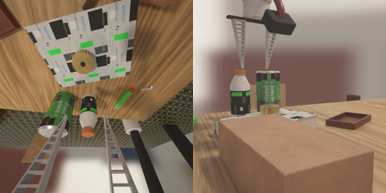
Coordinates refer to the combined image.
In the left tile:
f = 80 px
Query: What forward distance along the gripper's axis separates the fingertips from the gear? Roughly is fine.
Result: 74 mm.
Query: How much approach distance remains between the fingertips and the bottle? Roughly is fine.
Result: 46 mm or so.
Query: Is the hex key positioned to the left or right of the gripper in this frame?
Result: The answer is right.
